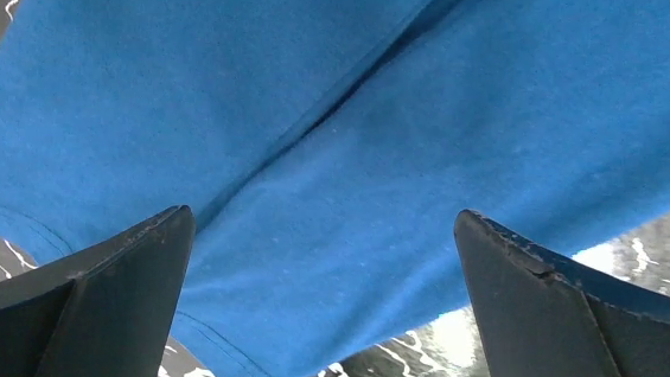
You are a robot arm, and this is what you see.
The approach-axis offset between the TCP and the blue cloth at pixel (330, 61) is forty-three millimetres.
